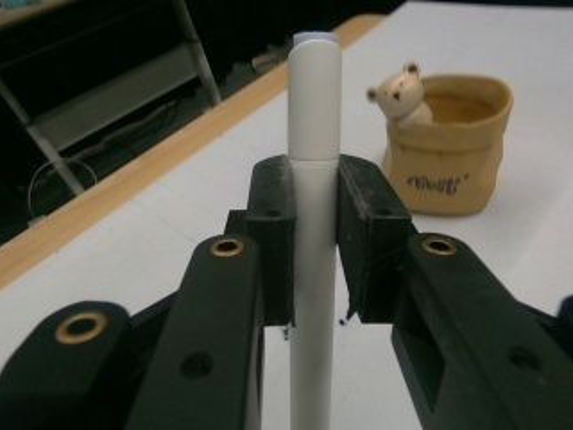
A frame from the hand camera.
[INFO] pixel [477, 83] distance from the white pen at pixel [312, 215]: 224 millimeters.
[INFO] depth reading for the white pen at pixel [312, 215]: 100 millimeters.
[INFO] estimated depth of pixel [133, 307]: 279 millimeters.
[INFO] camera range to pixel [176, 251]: 314 millimeters.
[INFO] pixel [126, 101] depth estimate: 1599 millimeters.
